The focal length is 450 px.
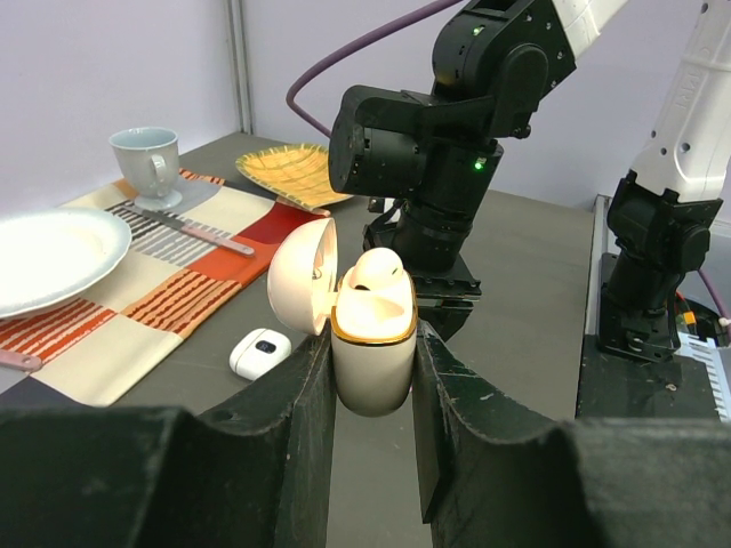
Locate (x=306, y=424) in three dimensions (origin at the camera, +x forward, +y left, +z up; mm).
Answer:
(79, 11, -27)

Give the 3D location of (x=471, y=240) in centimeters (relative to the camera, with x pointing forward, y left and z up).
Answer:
(61.7, -13.8, 4.8)

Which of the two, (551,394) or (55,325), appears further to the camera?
(55,325)

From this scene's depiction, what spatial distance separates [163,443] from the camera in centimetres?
3.5

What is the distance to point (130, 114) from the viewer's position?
726 millimetres

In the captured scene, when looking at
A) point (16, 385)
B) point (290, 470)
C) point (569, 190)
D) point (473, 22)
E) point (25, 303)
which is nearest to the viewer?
point (290, 470)

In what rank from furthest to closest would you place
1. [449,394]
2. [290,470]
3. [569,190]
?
[569,190], [449,394], [290,470]

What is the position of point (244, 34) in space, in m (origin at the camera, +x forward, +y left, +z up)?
(0.872, 0.249, 0.473)

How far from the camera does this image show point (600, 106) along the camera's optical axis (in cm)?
68.8

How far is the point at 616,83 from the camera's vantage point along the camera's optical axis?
66.5cm

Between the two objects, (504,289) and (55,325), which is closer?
(55,325)

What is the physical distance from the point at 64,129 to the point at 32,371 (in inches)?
16.38

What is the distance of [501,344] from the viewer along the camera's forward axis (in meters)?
0.452

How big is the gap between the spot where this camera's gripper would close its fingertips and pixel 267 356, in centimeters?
26.1

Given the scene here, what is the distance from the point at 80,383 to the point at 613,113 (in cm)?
77.7

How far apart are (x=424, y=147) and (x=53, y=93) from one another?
1.937 feet

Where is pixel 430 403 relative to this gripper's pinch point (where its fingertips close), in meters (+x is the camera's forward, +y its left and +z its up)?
(-0.061, -0.011, -0.006)

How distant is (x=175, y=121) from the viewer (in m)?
0.812

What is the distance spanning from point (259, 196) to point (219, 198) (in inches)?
2.31

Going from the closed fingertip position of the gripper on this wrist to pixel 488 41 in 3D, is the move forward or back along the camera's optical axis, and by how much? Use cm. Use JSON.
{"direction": "forward", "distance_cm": 11.5}

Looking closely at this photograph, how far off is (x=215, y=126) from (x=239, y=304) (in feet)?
1.882

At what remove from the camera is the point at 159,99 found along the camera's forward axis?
769 millimetres

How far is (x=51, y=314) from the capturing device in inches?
17.37

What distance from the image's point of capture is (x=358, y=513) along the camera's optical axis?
1.002ft

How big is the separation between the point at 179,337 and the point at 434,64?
1.065 feet

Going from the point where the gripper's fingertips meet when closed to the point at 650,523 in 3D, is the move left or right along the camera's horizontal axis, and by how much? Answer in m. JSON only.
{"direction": "right", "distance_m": 0.017}

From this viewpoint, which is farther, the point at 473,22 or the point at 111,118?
the point at 111,118
